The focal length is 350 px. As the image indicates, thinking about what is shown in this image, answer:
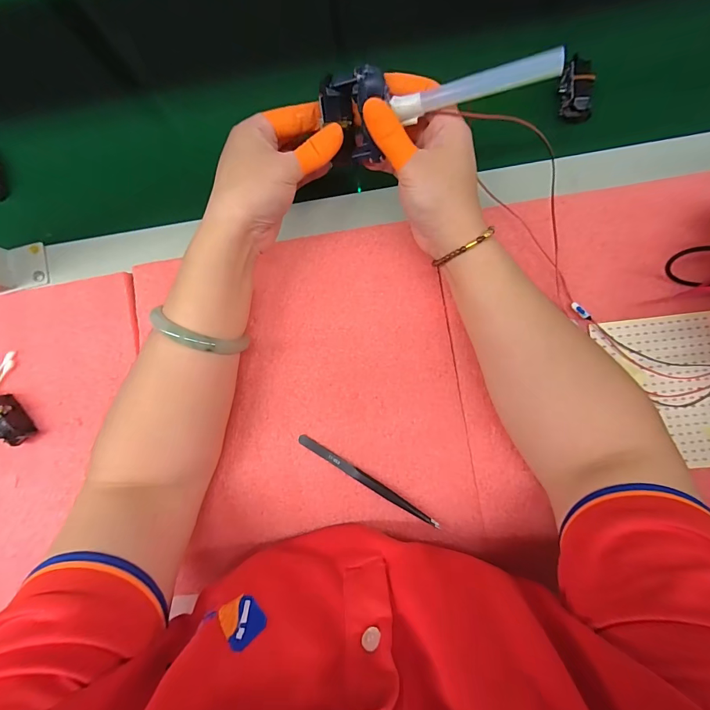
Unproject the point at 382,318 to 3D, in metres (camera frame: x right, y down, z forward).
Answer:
(0.024, -0.032, 0.307)

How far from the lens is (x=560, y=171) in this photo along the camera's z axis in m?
0.316

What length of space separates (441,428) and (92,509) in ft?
0.848

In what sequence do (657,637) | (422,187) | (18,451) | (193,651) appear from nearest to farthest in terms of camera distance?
1. (657,637)
2. (193,651)
3. (422,187)
4. (18,451)

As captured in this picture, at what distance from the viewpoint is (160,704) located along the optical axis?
0.510ft

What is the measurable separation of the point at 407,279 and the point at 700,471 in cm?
28.4

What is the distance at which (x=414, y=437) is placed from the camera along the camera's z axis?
0.984ft

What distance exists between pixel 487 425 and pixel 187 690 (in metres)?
0.252

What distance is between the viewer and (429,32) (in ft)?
1.187

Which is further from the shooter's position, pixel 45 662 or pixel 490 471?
pixel 490 471

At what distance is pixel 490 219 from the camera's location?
30.6 cm

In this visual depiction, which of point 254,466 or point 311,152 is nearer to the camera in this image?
point 311,152

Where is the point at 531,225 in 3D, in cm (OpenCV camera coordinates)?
(14.9, -11.0, 29.9)

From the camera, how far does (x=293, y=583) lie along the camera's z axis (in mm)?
234

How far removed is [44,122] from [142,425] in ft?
1.975

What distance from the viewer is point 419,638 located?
193 mm

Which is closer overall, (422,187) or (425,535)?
(422,187)

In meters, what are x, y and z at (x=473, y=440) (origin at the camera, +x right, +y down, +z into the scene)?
(0.100, 0.072, 0.298)

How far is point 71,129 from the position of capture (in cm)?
57.6

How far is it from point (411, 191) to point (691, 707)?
0.900 feet

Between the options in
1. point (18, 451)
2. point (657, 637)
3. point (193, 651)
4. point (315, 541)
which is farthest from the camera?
point (18, 451)

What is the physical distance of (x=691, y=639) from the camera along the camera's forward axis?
143 mm
